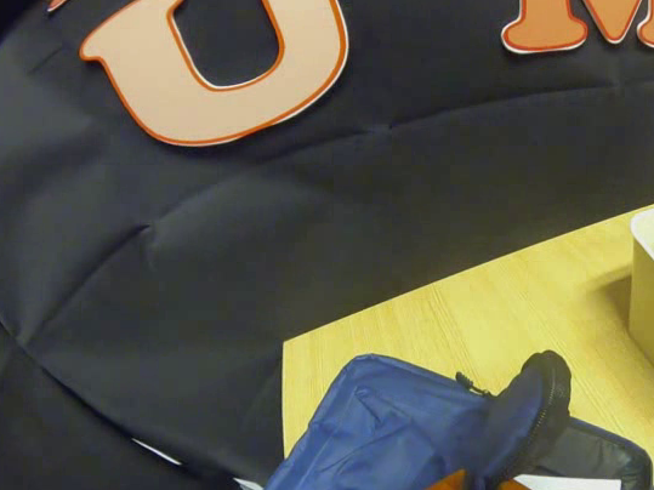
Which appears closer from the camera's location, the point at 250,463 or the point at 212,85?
the point at 212,85

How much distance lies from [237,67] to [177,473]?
693 millimetres

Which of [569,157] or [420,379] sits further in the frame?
[569,157]

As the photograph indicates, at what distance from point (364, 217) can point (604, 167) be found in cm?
40.4

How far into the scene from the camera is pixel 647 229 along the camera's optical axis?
32.9 centimetres

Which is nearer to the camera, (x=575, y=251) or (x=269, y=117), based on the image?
(x=269, y=117)

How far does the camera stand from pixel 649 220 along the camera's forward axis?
32.5cm

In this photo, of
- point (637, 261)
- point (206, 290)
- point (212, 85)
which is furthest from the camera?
point (206, 290)

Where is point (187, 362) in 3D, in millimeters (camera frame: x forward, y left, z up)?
(619, 254, -206)

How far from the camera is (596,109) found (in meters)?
0.442

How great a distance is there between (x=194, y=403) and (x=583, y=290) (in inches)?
27.42

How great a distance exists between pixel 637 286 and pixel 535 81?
0.332m

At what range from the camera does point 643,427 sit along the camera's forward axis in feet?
0.905

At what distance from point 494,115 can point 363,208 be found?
0.231 m

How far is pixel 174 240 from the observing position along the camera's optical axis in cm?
55.5

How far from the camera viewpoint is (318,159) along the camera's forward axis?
0.506 metres

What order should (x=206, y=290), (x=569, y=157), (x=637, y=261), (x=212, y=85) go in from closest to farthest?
(x=637, y=261)
(x=212, y=85)
(x=569, y=157)
(x=206, y=290)

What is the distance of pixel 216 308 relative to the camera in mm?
630

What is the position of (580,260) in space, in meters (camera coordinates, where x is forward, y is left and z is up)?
(0.551, -0.419, -0.015)

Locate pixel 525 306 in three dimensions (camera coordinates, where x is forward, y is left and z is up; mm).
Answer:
(527, -301, -102)

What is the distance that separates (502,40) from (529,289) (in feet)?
1.419

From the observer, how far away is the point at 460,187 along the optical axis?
538 mm

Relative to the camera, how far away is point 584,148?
49.0 cm
